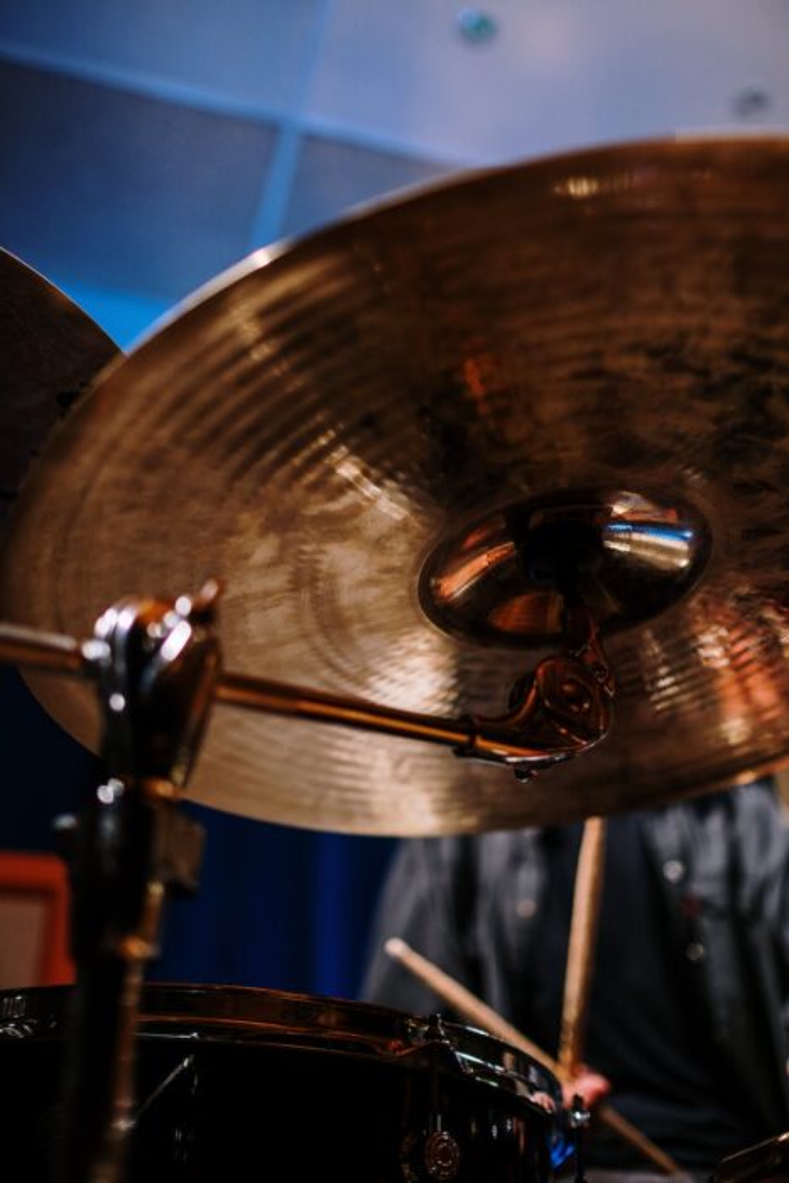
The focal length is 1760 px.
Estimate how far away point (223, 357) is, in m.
0.908
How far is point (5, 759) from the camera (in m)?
1.782
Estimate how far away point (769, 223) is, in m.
0.886
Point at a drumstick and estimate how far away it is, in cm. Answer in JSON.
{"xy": [519, 1041], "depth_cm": 154.5}
